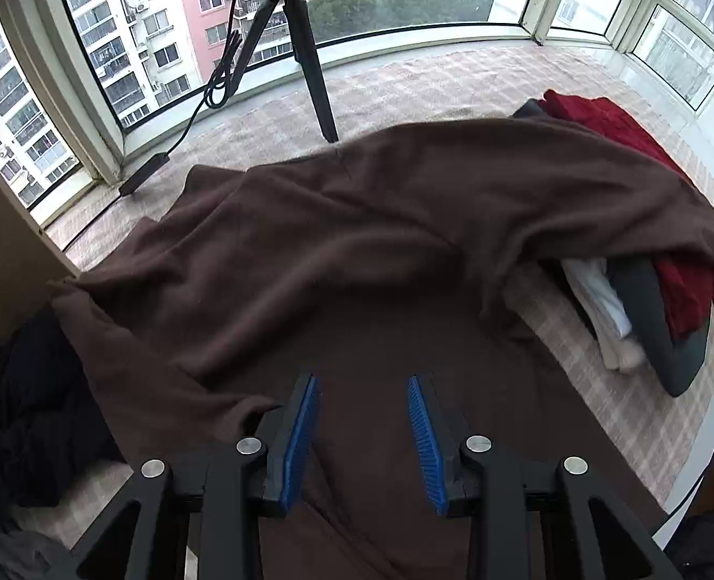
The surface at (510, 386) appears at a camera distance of 211 mm.
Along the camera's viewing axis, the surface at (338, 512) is 169 mm out.
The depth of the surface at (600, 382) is 218 mm.
